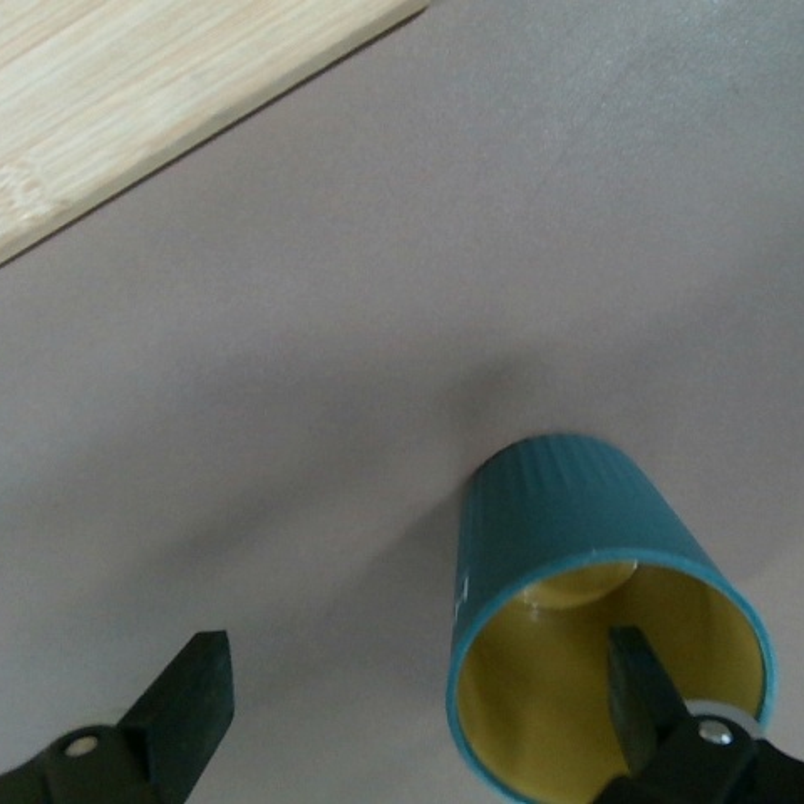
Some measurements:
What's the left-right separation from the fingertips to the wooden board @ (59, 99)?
111 millimetres to the left
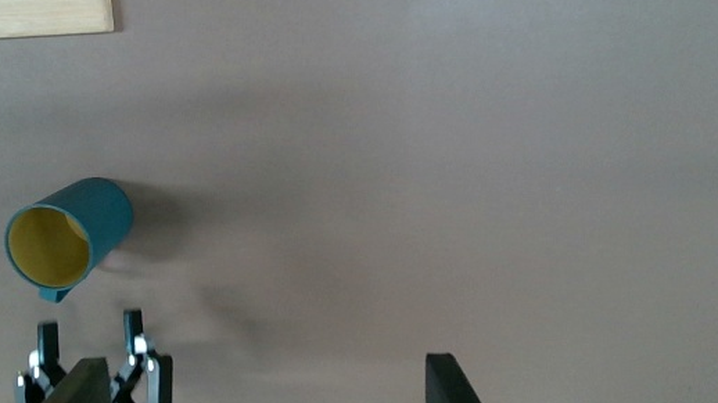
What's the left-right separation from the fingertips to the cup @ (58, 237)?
226 millimetres to the left
